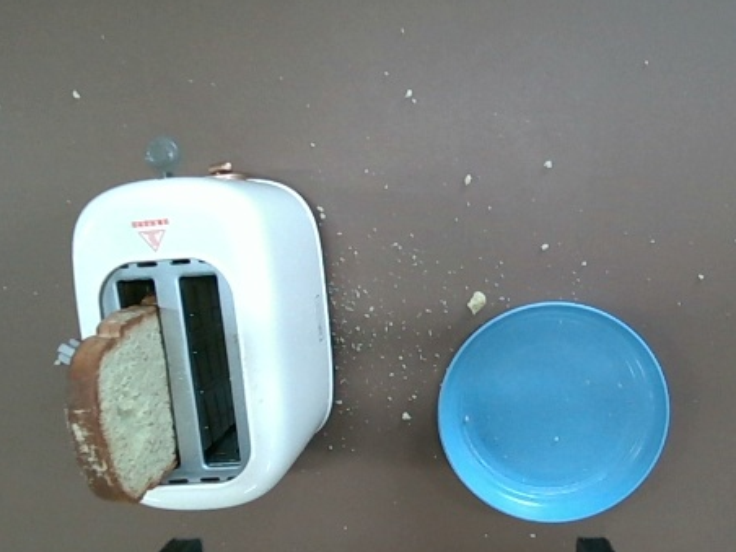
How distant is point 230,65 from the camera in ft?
1.823

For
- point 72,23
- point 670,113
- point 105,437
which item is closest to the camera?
point 105,437

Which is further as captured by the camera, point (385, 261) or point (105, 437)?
point (385, 261)

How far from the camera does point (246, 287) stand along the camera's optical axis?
1.337ft

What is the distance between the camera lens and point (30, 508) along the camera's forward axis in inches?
24.93

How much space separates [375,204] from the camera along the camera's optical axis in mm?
550

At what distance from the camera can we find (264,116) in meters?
0.556

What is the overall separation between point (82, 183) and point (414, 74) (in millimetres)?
307

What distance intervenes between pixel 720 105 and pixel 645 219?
4.29 inches

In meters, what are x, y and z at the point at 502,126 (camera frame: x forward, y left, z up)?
(0.528, -0.113, 0.125)

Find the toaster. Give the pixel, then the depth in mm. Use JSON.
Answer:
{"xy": [204, 334], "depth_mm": 448}

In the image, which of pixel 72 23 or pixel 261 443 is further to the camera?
pixel 72 23

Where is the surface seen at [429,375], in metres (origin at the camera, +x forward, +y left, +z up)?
(0.560, -0.055, -0.089)

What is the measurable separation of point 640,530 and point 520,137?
372 millimetres

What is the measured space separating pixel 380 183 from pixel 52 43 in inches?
11.93

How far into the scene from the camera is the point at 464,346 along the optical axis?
20.61 inches

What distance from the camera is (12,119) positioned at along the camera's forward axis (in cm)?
58.9

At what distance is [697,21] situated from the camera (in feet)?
1.624
